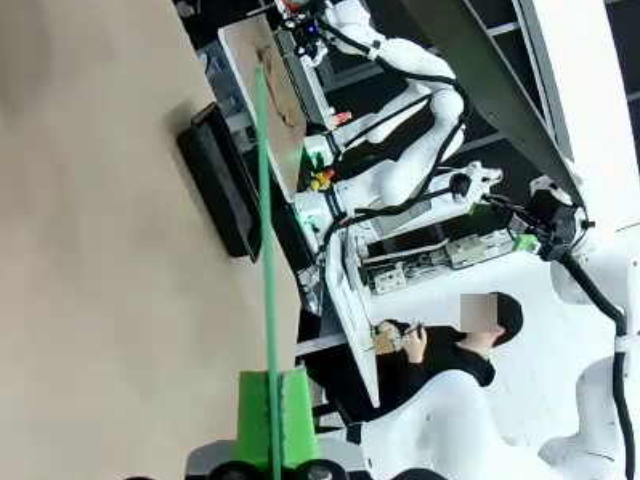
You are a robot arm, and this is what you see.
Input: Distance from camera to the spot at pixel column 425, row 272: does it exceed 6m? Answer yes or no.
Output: no
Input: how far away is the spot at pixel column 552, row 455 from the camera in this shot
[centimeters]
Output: 107.2cm
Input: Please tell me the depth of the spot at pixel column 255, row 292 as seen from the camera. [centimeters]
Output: 76.3cm
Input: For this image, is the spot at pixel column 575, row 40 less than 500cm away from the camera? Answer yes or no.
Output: yes
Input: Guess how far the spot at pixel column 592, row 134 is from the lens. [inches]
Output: 144.7in
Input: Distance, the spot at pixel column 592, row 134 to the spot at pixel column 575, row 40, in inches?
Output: 26.2in
